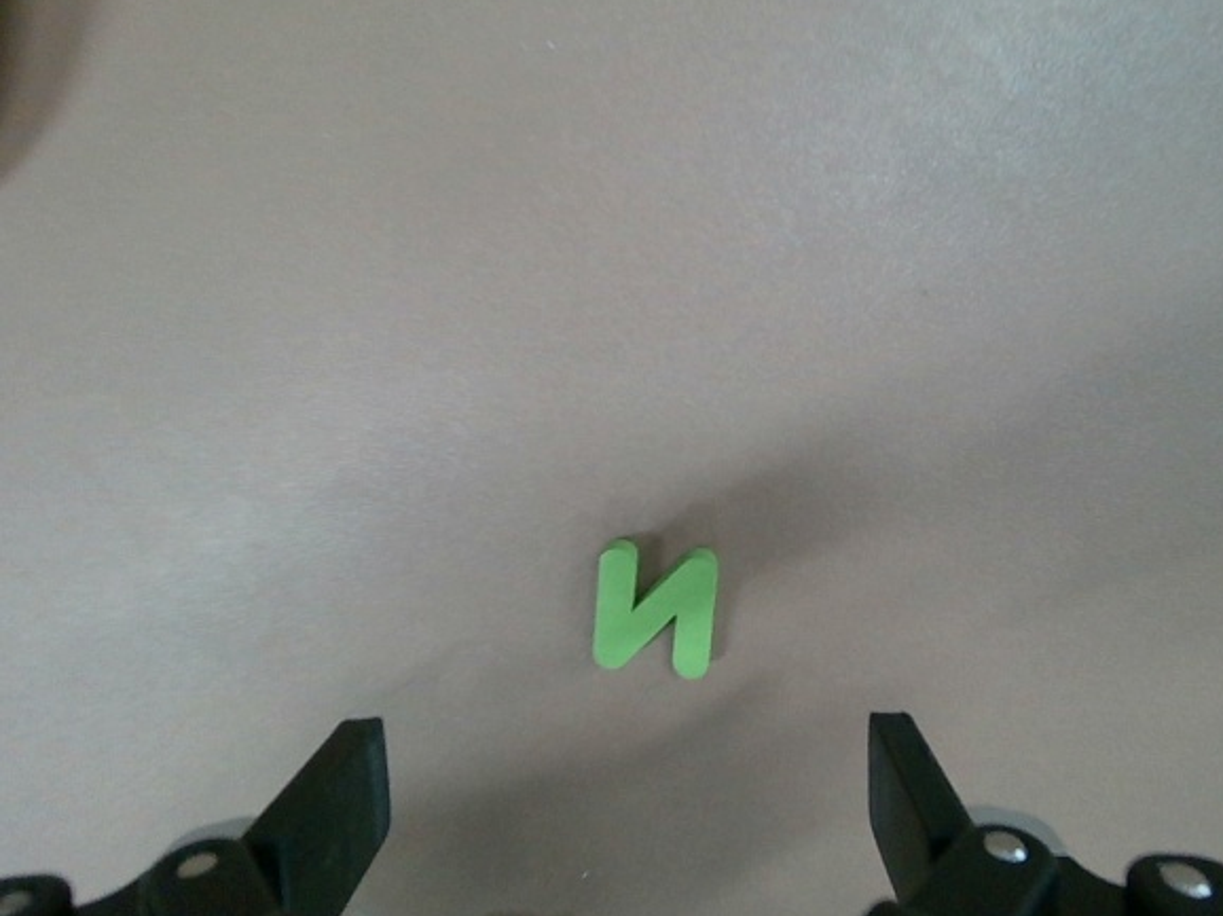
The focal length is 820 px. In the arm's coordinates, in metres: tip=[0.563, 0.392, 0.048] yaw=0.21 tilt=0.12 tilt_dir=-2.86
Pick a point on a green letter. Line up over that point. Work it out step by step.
Green letter: pixel (684, 597)
Spot straight below the gripper: (658, 646)
Gap right in the image ≈ 0.007 m
Gap up in the image ≈ 0.014 m
Image right, in the arm's axes = (cos(yaw), sin(yaw)) = (cos(0.21), sin(0.21)) = (0.978, 0.208)
Image up, in the arm's axes = (-sin(yaw), cos(yaw)) = (-0.208, 0.978)
Move = gap right × image right + gap up × image up = 0.007 × (0.978, 0.208) + 0.014 × (-0.208, 0.978) = (0.004, 0.015) m
New position = tip + move = (0.563, 0.392) + (0.004, 0.015) = (0.567, 0.407) m
Distance to move = √(0.004² + 0.015²) = 0.016 m
Lined up to begin with (within 0.02 m)? 0.016 < 0.02, so yes
